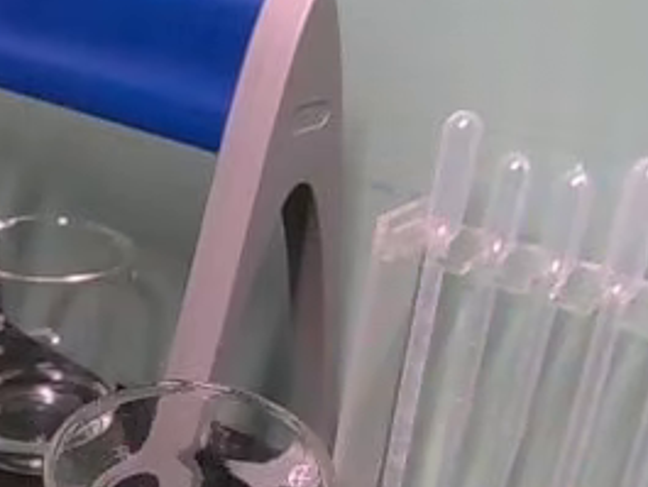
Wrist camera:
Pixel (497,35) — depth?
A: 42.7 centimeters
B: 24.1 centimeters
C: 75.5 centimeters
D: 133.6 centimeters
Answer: A
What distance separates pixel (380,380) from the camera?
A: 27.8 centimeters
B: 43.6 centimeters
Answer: B
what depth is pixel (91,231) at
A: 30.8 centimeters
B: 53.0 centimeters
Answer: B
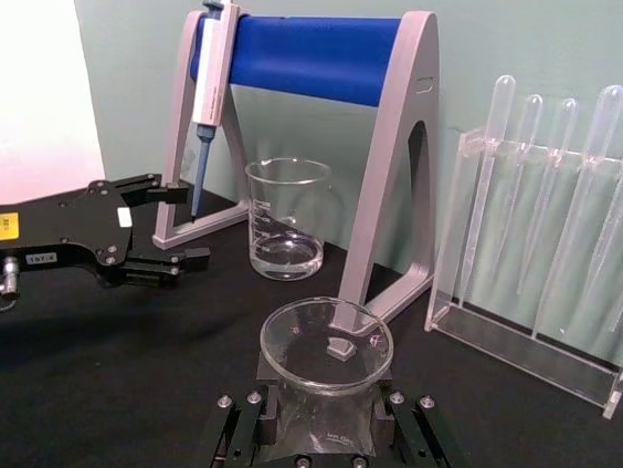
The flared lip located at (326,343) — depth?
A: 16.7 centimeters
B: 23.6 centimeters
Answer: A
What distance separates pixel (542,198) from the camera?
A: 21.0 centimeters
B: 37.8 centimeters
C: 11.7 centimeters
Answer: B
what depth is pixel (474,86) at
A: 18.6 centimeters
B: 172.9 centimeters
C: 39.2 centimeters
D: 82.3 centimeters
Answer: C
